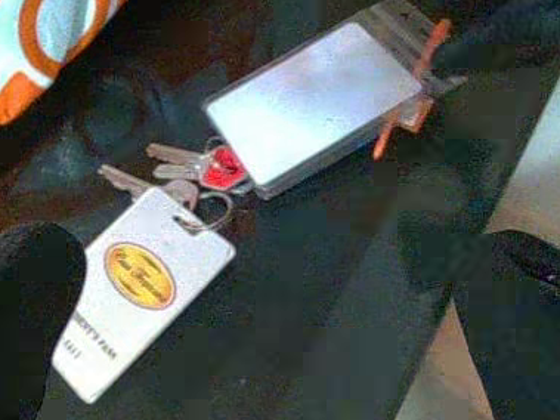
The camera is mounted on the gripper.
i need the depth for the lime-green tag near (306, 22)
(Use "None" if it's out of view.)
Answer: None
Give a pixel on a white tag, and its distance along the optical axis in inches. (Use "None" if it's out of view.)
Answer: (138, 292), 8.6 in
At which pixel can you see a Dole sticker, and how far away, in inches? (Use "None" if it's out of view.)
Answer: None
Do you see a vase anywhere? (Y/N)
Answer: N
